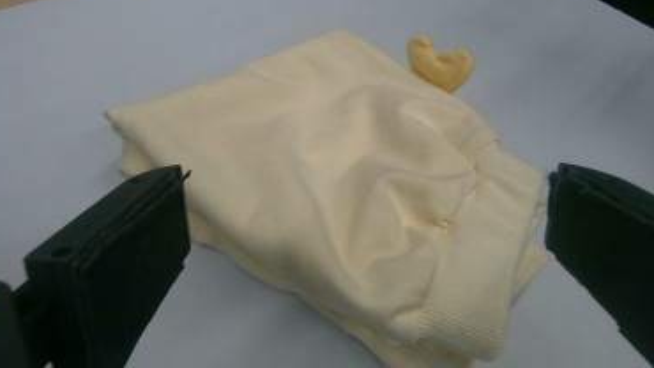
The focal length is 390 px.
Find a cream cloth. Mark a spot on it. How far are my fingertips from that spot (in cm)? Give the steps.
Where the fingertips would meet: at (360, 181), depth: about 11.4 cm
Cream cloth: at (359, 193), depth: about 16.8 cm
Ahead = object depth - fingertip depth = 16.8 - 11.4 = 5.4 cm
Right of the fingertips: about 0.5 cm
Down from the fingertips: about 0.9 cm
Distance = sqrt(ahead^2 + right^2 + down^2) = sqrt(5.4^2 + 0.5^2 + 0.9^2) = 5.5 cm
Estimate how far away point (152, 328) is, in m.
0.168
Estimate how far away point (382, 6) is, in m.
0.346
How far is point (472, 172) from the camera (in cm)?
17.0
